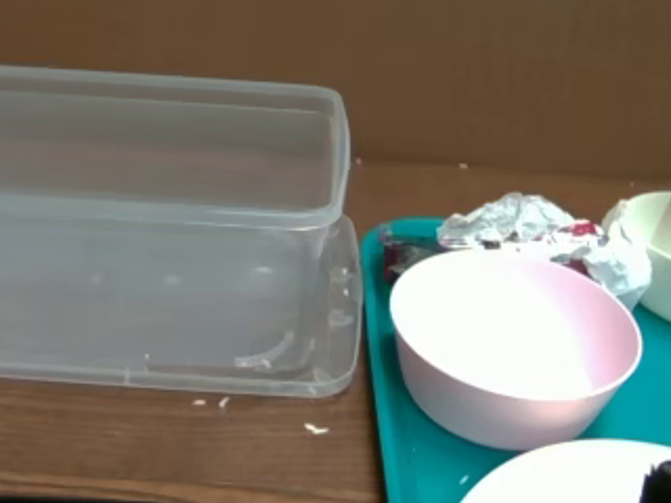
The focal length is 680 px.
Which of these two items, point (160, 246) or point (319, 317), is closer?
point (160, 246)

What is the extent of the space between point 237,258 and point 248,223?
0.03 metres

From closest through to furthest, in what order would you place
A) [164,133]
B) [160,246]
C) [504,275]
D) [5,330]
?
1. [160,246]
2. [5,330]
3. [504,275]
4. [164,133]

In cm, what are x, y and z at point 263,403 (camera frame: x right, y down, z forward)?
(-3.6, 7.6, 34.1)

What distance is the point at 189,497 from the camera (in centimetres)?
28.9

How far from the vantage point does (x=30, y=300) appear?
0.32 meters

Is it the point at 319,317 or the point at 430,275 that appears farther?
the point at 319,317

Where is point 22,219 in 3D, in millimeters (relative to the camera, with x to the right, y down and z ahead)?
(-137, -14, 294)

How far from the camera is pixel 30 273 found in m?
0.31

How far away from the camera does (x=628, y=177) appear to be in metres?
0.62

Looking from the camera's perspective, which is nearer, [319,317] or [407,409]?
[407,409]

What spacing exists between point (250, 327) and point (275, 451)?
5.9 centimetres

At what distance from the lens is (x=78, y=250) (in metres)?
0.30

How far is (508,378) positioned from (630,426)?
62 mm

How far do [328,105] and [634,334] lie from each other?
21.7 centimetres

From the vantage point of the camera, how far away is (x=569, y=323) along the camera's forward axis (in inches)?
14.58

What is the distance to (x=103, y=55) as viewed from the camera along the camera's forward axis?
562mm

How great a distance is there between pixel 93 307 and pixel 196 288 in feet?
0.17

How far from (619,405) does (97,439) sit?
0.26 m

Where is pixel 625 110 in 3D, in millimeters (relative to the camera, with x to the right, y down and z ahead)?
(251, -122, 593)

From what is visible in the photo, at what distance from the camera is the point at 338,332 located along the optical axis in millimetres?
390

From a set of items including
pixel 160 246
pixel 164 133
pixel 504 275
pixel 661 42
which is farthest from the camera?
pixel 661 42

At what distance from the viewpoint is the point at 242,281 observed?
314 millimetres
